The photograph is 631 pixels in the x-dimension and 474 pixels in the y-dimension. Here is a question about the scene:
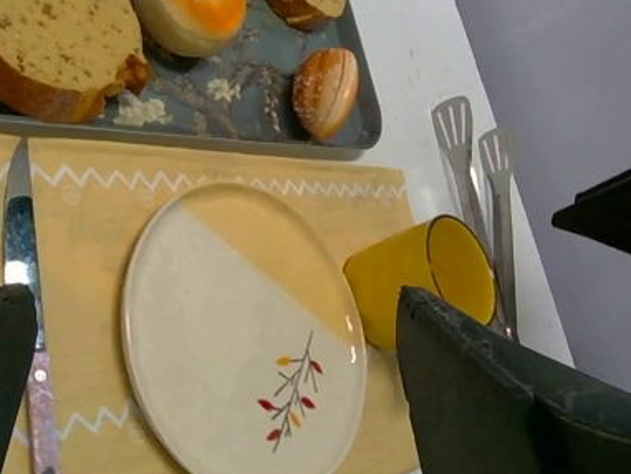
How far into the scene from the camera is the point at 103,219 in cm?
36.8

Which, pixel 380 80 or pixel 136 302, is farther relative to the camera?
pixel 380 80

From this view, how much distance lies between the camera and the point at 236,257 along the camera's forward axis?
0.433 m

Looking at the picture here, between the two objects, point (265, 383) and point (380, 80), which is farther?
point (380, 80)

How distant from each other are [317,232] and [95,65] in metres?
0.211

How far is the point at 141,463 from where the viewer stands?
0.340 metres

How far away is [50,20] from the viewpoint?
0.343 metres

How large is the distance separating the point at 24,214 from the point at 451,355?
0.920 ft

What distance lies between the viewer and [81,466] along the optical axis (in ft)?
1.036

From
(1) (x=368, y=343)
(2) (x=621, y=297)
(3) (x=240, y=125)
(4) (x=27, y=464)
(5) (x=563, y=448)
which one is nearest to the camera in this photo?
(5) (x=563, y=448)

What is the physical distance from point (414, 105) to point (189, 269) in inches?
15.18

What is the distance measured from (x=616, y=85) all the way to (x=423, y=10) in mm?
249

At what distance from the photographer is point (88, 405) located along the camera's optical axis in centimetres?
32.7

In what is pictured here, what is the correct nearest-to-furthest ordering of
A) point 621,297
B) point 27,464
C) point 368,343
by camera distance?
point 27,464 → point 368,343 → point 621,297

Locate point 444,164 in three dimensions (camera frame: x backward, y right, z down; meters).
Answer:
(-0.711, 0.135, -0.077)

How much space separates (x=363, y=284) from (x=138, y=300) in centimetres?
19.3

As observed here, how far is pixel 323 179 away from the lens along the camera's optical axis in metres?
0.534

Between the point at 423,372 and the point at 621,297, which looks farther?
the point at 621,297

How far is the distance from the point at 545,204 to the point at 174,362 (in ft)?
2.099

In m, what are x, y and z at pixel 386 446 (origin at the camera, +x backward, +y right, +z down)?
(-0.497, 0.052, 0.156)

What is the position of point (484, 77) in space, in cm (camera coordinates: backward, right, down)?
(-91.5, 22.7, -21.8)

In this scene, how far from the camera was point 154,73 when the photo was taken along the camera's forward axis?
0.426m

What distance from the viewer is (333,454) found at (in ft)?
1.442
